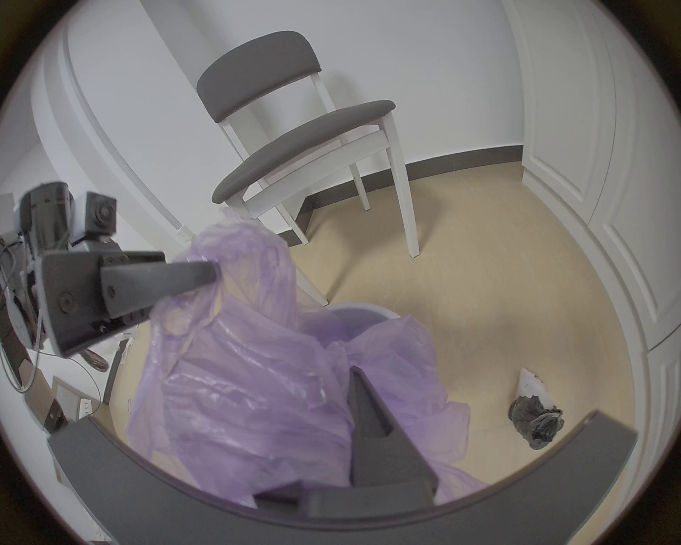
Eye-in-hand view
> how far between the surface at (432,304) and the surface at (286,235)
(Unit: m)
My estimate is 0.680 m.
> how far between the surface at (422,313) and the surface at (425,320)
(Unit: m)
My estimate is 0.021 m.
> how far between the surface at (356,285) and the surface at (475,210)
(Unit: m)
My estimate is 0.524 m.
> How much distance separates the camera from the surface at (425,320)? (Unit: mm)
Somewhere near 431 mm.
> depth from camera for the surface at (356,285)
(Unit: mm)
Approximately 587 mm.
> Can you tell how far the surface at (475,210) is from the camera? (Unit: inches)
Approximately 22.1 in.
